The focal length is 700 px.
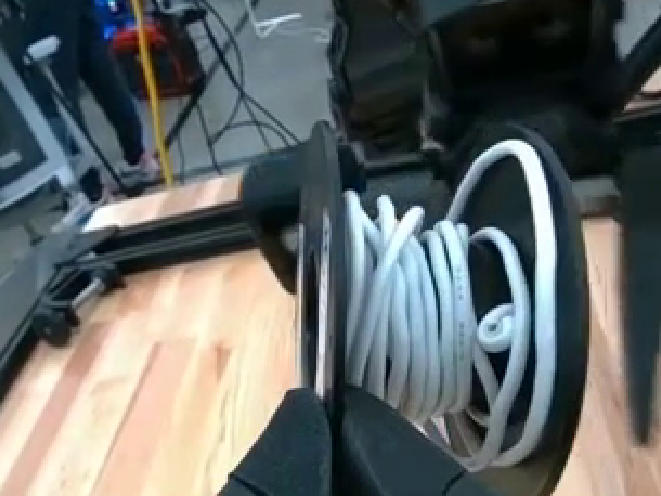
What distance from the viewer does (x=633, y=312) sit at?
19.4 centimetres

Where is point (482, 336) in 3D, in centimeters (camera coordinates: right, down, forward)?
(2.5, 1.5, 12.1)

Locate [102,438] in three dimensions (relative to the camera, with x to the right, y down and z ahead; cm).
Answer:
(-17.9, 15.0, 52.9)

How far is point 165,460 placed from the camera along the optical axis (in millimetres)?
489

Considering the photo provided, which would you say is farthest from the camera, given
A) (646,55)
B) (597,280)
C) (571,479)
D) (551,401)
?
(646,55)

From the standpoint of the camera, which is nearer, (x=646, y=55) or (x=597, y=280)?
(x=597, y=280)

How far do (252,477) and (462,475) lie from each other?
22 millimetres

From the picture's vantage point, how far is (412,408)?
121mm

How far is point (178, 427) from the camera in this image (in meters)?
0.516

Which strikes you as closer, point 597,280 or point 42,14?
point 597,280

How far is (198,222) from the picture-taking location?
0.764 meters

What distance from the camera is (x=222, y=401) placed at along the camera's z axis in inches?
20.85

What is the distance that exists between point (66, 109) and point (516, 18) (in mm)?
2294

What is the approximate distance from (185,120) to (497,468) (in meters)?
3.310

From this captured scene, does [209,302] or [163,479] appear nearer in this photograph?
[163,479]

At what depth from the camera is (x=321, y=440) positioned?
0.264 feet

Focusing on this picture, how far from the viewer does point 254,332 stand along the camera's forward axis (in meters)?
0.593

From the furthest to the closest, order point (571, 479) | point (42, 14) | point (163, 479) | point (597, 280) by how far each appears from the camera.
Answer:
point (42, 14) > point (597, 280) > point (163, 479) > point (571, 479)

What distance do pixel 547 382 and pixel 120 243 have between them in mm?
719

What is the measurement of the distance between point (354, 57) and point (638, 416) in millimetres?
443

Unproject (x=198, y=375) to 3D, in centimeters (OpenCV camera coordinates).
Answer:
(-10.9, 10.5, 56.4)

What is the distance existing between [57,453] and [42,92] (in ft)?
6.375

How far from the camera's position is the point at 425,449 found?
0.079 metres
